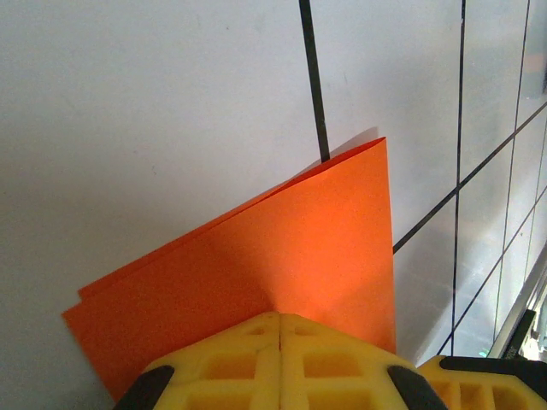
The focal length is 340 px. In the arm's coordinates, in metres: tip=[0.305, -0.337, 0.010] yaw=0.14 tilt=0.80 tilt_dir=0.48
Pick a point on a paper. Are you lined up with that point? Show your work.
Paper: pixel (304, 249)
Where the gripper would land if lowered vertically: (273, 327)
Offset right in the image ≈ 0.011 m
Offset up in the image ≈ 0.022 m
Image right, in the arm's axes = (cos(yaw), sin(yaw)) = (cos(0.14), sin(0.14)) = (0.990, 0.140)
Image up, in the arm's axes = (-sin(yaw), cos(yaw)) = (-0.140, 0.990)
Move = offset right × image right + offset up × image up = 0.011 × (0.990, 0.140) + 0.022 × (-0.140, 0.990) = (0.008, 0.023) m
New position = tip + move = (0.305, -0.337) + (0.008, 0.023) = (0.313, -0.314) m
Distance to move = √(0.008² + 0.023²) = 0.024 m
Lined up (within 0.02 m)? 0.024 ≥ 0.02, so no
